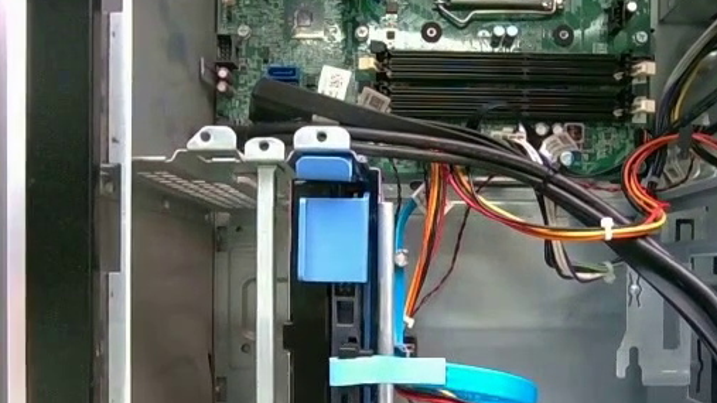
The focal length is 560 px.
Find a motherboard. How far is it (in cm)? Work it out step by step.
Pixel: (492, 33)
Endpoints: (218, 55), (646, 55)
Size in the image = 646 - 218 = 428 px
True size ≈ 24.0 cm
Depth = focal length * true size / size in the image = 560 * 24.0 / 428 = 31.4 cm
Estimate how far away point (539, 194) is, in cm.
26.4
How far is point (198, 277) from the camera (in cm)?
29.4
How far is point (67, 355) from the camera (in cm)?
15.6
